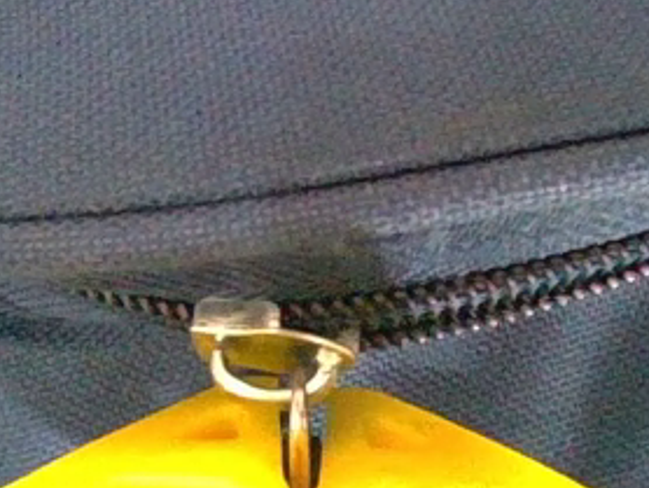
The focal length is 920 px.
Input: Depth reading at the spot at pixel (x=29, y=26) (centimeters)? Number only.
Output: 8.4
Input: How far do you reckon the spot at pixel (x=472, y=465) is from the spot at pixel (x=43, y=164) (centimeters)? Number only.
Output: 4.4
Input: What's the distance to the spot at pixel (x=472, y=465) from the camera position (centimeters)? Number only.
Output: 7.6
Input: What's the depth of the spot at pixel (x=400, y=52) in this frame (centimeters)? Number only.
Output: 8.2
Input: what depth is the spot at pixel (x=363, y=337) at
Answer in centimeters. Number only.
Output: 8.1
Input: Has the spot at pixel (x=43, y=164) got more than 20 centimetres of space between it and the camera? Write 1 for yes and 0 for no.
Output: 0
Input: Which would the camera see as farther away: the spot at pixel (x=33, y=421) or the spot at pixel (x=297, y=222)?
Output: spot at pixel (x=33, y=421)
